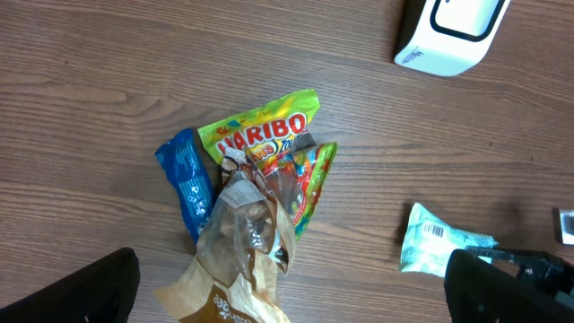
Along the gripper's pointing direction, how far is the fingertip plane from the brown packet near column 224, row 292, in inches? Approximately 4.7 in.
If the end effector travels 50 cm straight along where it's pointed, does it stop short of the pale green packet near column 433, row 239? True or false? False.
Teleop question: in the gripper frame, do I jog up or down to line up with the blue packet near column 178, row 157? In the end effector's frame, pointing straight at the blue packet near column 178, row 157 requires the gripper to move down.
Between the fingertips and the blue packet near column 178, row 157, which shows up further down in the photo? The fingertips are further down in the photo.
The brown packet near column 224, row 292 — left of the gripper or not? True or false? True.
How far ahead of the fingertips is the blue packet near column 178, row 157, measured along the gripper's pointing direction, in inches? That'd be 8.0 in.
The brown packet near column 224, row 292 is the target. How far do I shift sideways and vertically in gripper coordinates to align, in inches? Aligning the claw with the brown packet near column 224, row 292 in the tool frame takes 2.3 in to the left and 6.1 in down.
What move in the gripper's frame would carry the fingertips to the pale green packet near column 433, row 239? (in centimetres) Move 18.4 cm to the right, 17.5 cm down and 21.6 cm forward.
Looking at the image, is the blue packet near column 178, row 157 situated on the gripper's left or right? Going by the photo, left.
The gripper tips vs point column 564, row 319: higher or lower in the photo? The gripper tips are higher in the photo.
